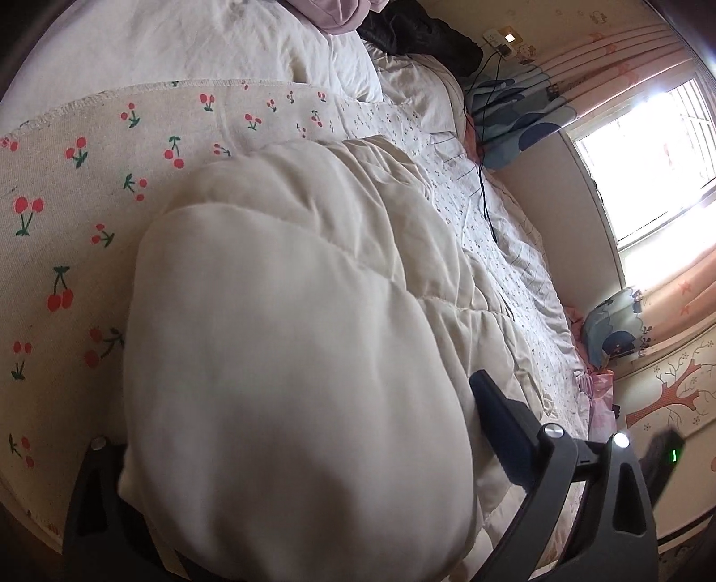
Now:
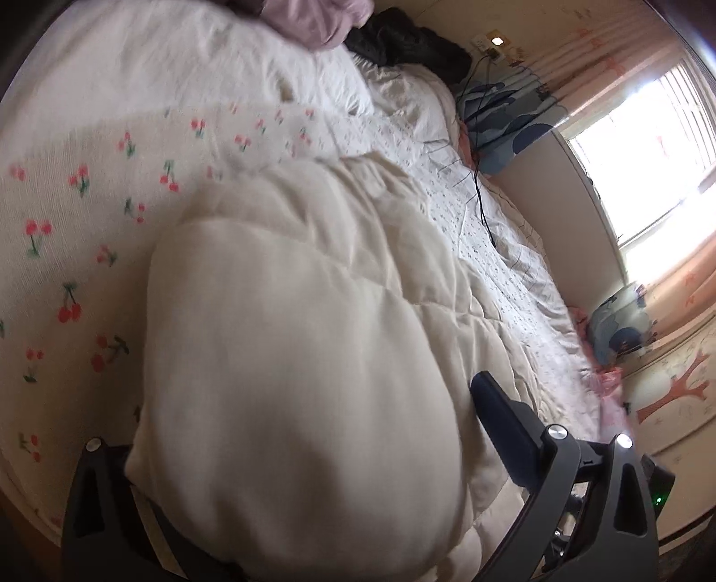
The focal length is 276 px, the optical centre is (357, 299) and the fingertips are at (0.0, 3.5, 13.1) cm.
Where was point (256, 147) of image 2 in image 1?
[265, 126]
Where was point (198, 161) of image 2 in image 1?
[204, 137]
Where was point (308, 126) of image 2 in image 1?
[319, 108]
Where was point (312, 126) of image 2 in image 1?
[323, 109]
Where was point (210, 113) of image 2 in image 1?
[219, 88]
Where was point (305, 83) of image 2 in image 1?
[318, 64]
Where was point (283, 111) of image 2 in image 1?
[294, 91]
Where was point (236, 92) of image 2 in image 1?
[248, 68]
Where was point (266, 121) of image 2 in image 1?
[278, 100]
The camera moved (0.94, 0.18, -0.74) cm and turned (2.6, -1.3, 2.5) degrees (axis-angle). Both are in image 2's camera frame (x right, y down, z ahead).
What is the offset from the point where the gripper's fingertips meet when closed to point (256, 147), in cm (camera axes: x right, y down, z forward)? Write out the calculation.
Match in image 1: (265, 126)
Lens distortion: noticeable, but triangulation still works here
Without the rotation = (265, 126) rotated by (-2.6, 1.3, -2.5) degrees = (267, 148)
Shift in x = 267 - 256 = 11 px
Pixels from centre = 267 - 357 = -90 px
Depth = (focal length * move right - pixels from centre * move ahead) / shift = (276 * 0.94 - (-90) * (-0.74)) / 11 = (259.44 - 66.6) / 11 = 192.84 / 11 = 17.5 cm
Right of the camera ≈ -7.6 cm
Down from the camera ≈ -11.4 cm
Offset = (right, down, depth) - fingertips = (-7.6, -11.4, 17.5) - (0.0, 3.5, 13.1) = (-7.6, -14.9, 4.4) cm
Would closing now pinch that exact spot? no
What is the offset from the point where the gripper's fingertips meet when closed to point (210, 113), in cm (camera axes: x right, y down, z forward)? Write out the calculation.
Match in image 1: (219, 88)
Lens distortion: noticeable, but triangulation still works here
Without the rotation = (219, 88) rotated by (-2.6, 1.3, -2.5) degrees = (223, 115)
Shift in x = 223 - 210 = 13 px
Pixels from centre = 223 - 357 = -134 px
Depth = (focal length * move right - pixels from centre * move ahead) / shift = (276 * 0.94 - (-134) * (-0.74)) / 13 = (259.44 - 99.16) / 13 = 160.28 / 13 = 12.3 cm
Right of the camera ≈ -9.1 cm
Down from the camera ≈ -11.5 cm
Offset = (right, down, depth) - fingertips = (-9.1, -11.5, 12.3) - (0.0, 3.5, 13.1) = (-9.1, -15.0, -0.8) cm
Would closing now pinch that exact spot? no
